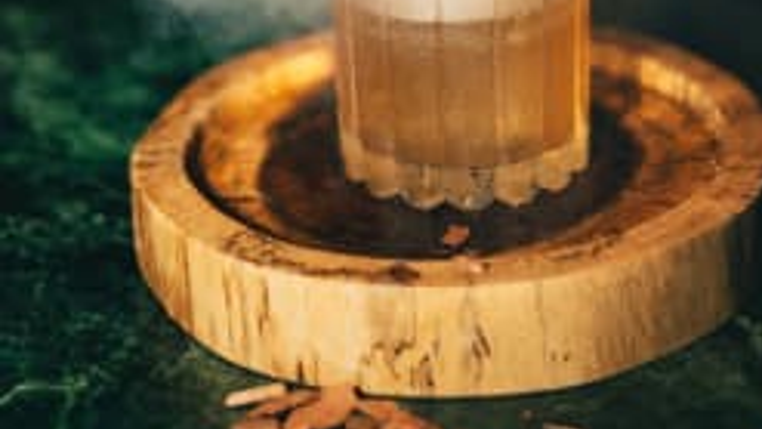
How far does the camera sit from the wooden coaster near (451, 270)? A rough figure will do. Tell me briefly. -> The z-distance from the camera to the wooden coaster near (451, 270) is 30 inches.
